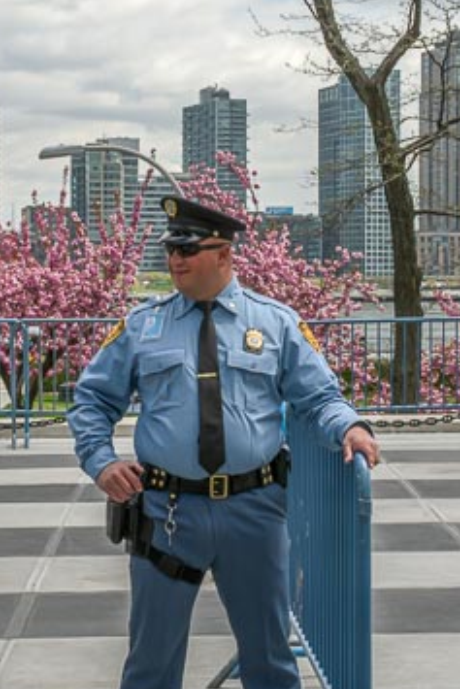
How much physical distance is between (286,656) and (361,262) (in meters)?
29.5

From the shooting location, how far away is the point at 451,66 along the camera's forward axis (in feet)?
78.9

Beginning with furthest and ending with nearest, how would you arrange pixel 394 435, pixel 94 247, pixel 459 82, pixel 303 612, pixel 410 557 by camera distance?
1. pixel 94 247
2. pixel 459 82
3. pixel 394 435
4. pixel 410 557
5. pixel 303 612

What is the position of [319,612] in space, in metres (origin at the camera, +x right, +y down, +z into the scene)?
(0.32, 0.94, 5.77)

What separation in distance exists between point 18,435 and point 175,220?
38.3 feet

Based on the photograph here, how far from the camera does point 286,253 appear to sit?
36.0 meters

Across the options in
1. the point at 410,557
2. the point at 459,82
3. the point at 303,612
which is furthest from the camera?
the point at 459,82

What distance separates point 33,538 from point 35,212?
30.8m

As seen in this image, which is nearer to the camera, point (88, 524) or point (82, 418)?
point (82, 418)

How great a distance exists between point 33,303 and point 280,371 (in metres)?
30.2

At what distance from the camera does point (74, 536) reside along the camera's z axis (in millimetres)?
10363

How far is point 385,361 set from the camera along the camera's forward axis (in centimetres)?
1767

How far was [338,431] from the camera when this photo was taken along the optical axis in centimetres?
485

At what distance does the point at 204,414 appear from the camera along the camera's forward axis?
471 centimetres

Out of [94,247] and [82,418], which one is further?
[94,247]

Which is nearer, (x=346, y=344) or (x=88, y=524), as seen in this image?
(x=88, y=524)

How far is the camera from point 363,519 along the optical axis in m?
4.70

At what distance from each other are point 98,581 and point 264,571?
426 cm

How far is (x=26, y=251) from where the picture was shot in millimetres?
39320

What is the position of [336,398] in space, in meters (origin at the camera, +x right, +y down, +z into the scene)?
(0.33, 0.17, 5.01)

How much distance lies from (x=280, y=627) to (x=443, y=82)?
1994 cm

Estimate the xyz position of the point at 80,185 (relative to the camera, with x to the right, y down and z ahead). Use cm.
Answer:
(-386, -411, 4199)

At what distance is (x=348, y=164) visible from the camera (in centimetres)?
2424
